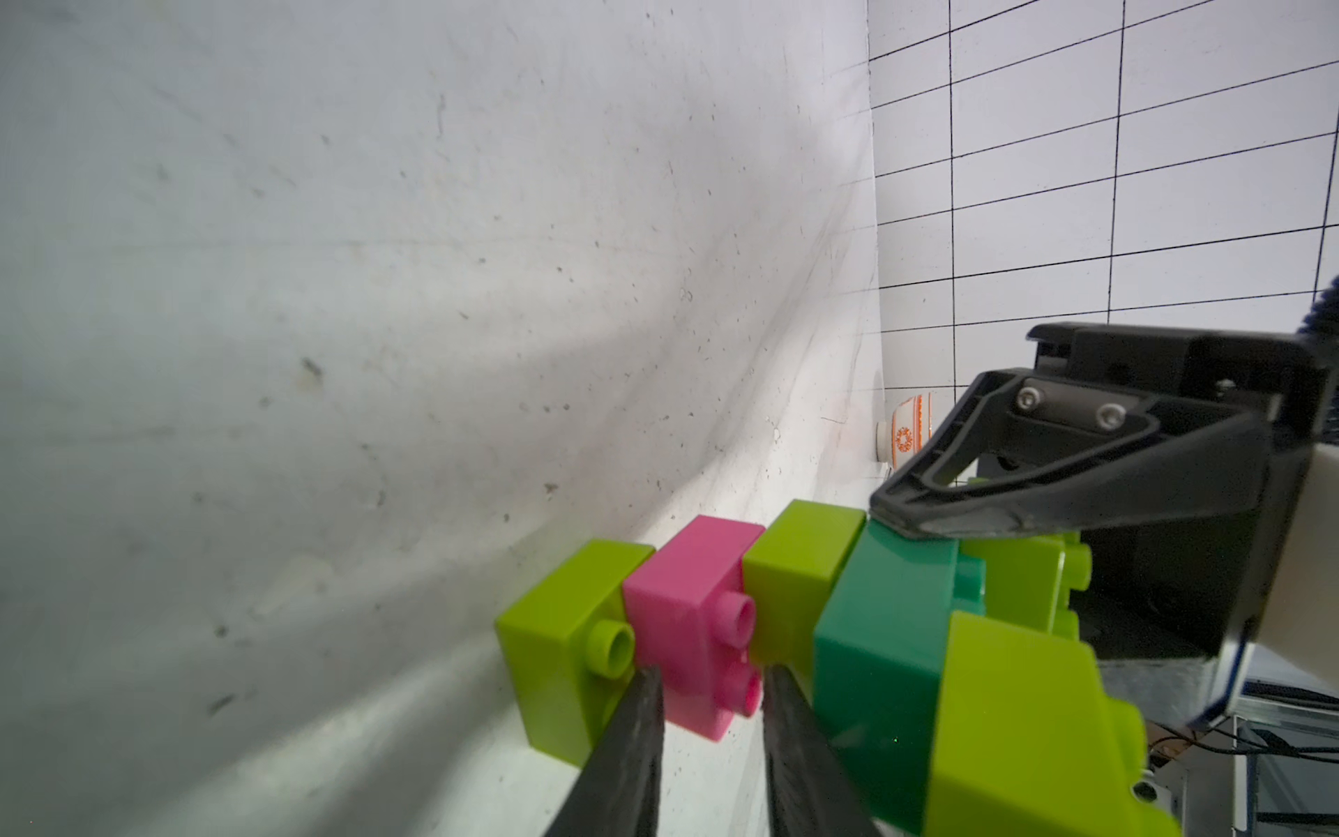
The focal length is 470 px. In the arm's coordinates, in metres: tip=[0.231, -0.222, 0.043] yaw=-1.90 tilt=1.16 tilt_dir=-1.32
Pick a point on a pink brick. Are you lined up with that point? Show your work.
Pink brick: at (688, 602)
Spot straight below the gripper: (684, 684)
Error right in the image ≈ -0.007 m
Error up in the image ≈ 0.018 m
Image right, in the arm's axes = (cos(yaw), sin(yaw)) = (cos(-1.90), sin(-1.90)) = (-0.323, -0.946)
Image up, in the arm's axes = (-sin(yaw), cos(yaw)) = (0.946, -0.323)
Move = error right · image right + error up · image up = -0.007 · (-0.323, -0.946) + 0.018 · (0.946, -0.323) = (0.019, 0.001) m
Goal = tip + move = (0.231, -0.222) + (0.019, 0.001) = (0.250, -0.221) m
Distance to move = √(0.019² + 0.001²) = 0.019 m
Lined up (within 0.02 m)? 0.019 < 0.02, so yes
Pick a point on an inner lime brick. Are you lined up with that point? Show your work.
Inner lime brick: at (796, 564)
Spot straight below the gripper: (684, 684)
Error right in the image ≈ 0.012 m
Error up in the image ≈ 0.022 m
Image right, in the arm's axes = (cos(yaw), sin(yaw)) = (cos(-1.90), sin(-1.90)) = (-0.323, -0.946)
Image up, in the arm's axes = (-sin(yaw), cos(yaw)) = (0.946, -0.323)
Move = error right · image right + error up · image up = 0.012 · (-0.323, -0.946) + 0.022 · (0.946, -0.323) = (0.017, -0.018) m
Goal = tip + move = (0.231, -0.222) + (0.017, -0.018) = (0.248, -0.240) m
Distance to move = √(0.017² + (-0.018)²) = 0.025 m
Lined up (within 0.02 m)? 0.025 ≥ 0.02, so no
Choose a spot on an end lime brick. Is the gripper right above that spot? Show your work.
End lime brick: at (566, 653)
Spot straight below the gripper: (684, 684)
Error right in the image ≈ -0.022 m
Error up in the image ≈ 0.011 m
Image right, in the arm's axes = (cos(yaw), sin(yaw)) = (cos(-1.90), sin(-1.90)) = (-0.323, -0.946)
Image up, in the arm's axes = (-sin(yaw), cos(yaw)) = (0.946, -0.323)
Move = error right · image right + error up · image up = -0.022 · (-0.323, -0.946) + 0.011 · (0.946, -0.323) = (0.018, 0.017) m
Goal = tip + move = (0.231, -0.222) + (0.018, 0.017) = (0.249, -0.205) m
Distance to move = √(0.018² + 0.017²) = 0.025 m
Lined up (within 0.02 m)? 0.025 ≥ 0.02, so no
